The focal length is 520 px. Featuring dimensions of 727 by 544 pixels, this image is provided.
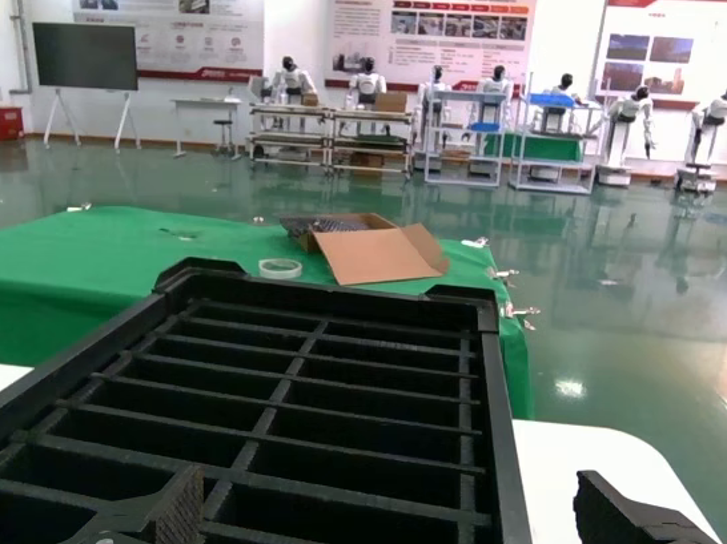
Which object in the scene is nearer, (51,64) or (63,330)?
(63,330)

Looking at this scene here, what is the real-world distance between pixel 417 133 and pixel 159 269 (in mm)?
5352

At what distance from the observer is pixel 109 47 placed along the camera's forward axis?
6651 millimetres

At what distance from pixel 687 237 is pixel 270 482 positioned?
5344 millimetres

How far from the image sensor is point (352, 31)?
6.32m

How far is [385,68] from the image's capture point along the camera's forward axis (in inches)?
251.18

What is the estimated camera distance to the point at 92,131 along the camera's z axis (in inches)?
284.45

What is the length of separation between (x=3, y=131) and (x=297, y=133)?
4.22 metres

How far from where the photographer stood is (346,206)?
15.555ft

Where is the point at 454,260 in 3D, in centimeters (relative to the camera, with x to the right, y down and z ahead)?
(20.8, -2.8, 120.1)

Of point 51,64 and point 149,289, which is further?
point 51,64

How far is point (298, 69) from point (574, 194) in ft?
11.54

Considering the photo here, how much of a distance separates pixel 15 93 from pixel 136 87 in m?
1.98

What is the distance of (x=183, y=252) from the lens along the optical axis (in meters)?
1.19

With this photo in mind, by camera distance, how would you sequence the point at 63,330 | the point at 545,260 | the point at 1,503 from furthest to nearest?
1. the point at 545,260
2. the point at 63,330
3. the point at 1,503

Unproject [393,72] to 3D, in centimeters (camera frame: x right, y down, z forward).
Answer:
(36.8, -246.8, 638.0)

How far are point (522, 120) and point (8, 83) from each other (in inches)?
273.14

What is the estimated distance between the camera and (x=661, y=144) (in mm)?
6161

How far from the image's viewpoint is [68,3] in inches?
271.99

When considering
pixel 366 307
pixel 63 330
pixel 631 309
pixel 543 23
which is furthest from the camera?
pixel 543 23

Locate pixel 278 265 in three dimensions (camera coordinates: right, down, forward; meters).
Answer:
(-0.177, -0.014, 1.093)

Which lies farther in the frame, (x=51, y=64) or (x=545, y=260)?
(x=51, y=64)

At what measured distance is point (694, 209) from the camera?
18.680 feet
